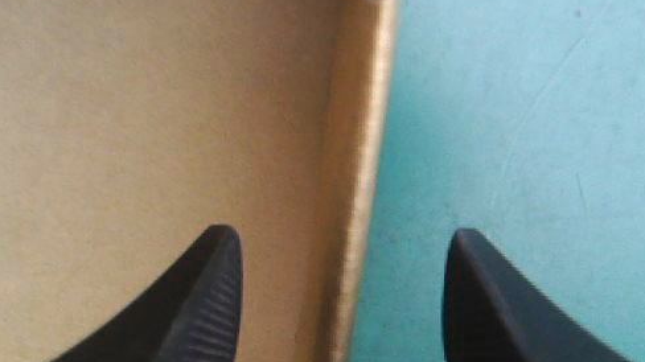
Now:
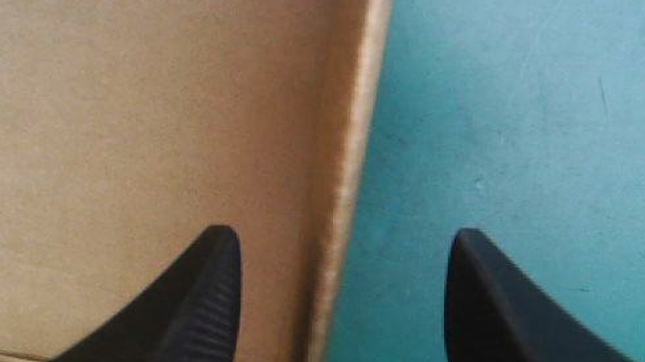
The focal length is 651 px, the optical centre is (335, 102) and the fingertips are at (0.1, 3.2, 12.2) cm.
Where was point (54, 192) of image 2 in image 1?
[57, 298]
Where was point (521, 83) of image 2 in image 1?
[503, 181]
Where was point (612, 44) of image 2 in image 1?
[588, 141]
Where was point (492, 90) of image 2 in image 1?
[476, 187]
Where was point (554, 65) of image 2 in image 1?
[533, 162]
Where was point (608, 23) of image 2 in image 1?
[583, 121]
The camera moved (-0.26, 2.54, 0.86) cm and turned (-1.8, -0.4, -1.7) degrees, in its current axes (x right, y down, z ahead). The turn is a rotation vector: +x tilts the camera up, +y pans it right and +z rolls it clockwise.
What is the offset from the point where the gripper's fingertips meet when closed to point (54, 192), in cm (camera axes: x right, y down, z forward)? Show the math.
Match in image 1: (57, 298)
Lens distortion: small
Corrected for the turn = (57, 298) rotated by (1.8, 0.4, 1.7) degrees = (59, 267)
Shift in y = 267 - 192 = 75 px
Pixels from centre = 267 - 102 = 165 px
Depth = (focal length · move down - pixels from centre · move ahead) / shift = (651 · 2.54 - 165 · 0.86) / 75 = (1653.54 - 141.9) / 75 = 1511.64 / 75 = 20.2 cm
Right of the camera = (x - centre x) · depth / focal length = (54 - 335) · 20.2 / 651 = -8.7 cm
Down from the camera = (y - centre y) · depth / focal length = (192 - 102) · 20.2 / 651 = 2.8 cm
Offset = (right, down, depth) - fingertips = (-8.7, 2.8, 20.2) - (0.1, 3.2, 12.2) = (-8.8, -0.4, 8.0) cm
Between the fingers? no
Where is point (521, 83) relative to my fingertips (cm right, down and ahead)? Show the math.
Match in image 1: (503, 181)
Lens distortion: small
Corrected for the turn = (503, 181) rotated by (1.8, 0.4, 1.7) degrees = (505, 165)
Shift in y = 165 - 83 = 82 px
Pixels from centre = 165 - 102 = 63 px
Depth = (focal length · move down - pixels from centre · move ahead) / shift = (651 · 2.54 - 63 · 0.86) / 82 = (1653.54 - 54.18) / 82 = 1599.36 / 82 = 19.5 cm
Right of the camera = (x - centre x) · depth / focal length = (521 - 335) · 19.5 / 651 = 5.6 cm
Down from the camera = (y - centre y) · depth / focal length = (83 - 102) · 19.5 / 651 = -0.6 cm
Offset = (right, down, depth) - fingertips = (5.6, -0.6, 19.5) - (0.1, 3.2, 12.2) = (5.5, -3.8, 7.3) cm
Between the fingers? no
